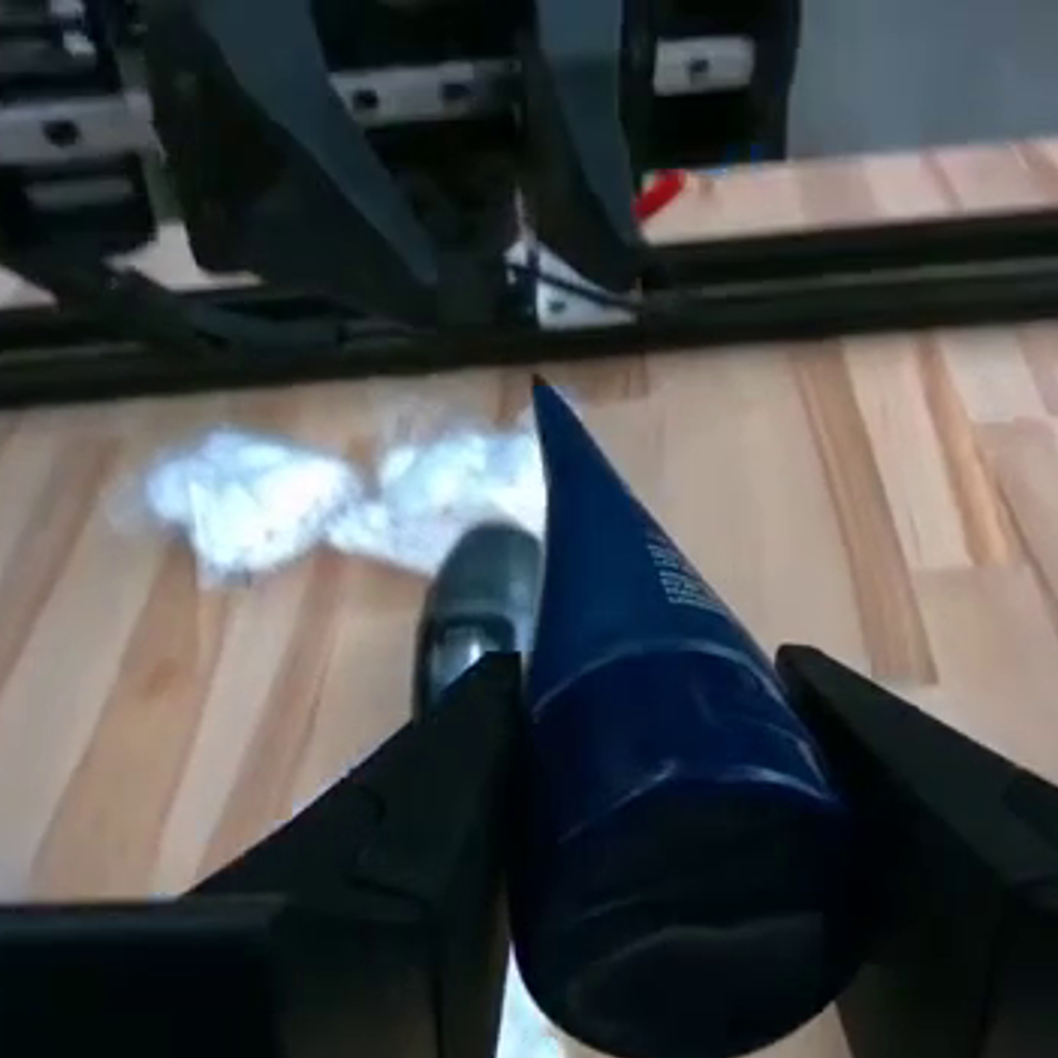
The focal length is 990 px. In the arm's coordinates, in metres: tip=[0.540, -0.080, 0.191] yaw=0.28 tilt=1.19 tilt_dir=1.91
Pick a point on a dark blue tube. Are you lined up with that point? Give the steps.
Dark blue tube: pixel (679, 878)
Spot straight below the gripper: (671, 704)
Error right in the picture ≈ 0.000 m
Error up in the picture ≈ -0.029 m
Picture right, in the arm's axes = (cos(yaw), sin(yaw)) = (cos(0.28), sin(0.28)) = (0.961, 0.276)
Picture up, in the arm's axes = (-sin(yaw), cos(yaw)) = (-0.276, 0.961)
Move = error right × picture right + error up × picture up = 0.000 × (0.961, 0.276) + (-0.029) × (-0.276, 0.961) = (0.008, -0.028) m
New position = tip + move = (0.540, -0.080) + (0.008, -0.028) = (0.548, -0.108) m
Length of the move = √(0.008² + (-0.028)²) = 0.029 m
Lined up (within 0.02 m)? 0.029 ≥ 0.02, so no
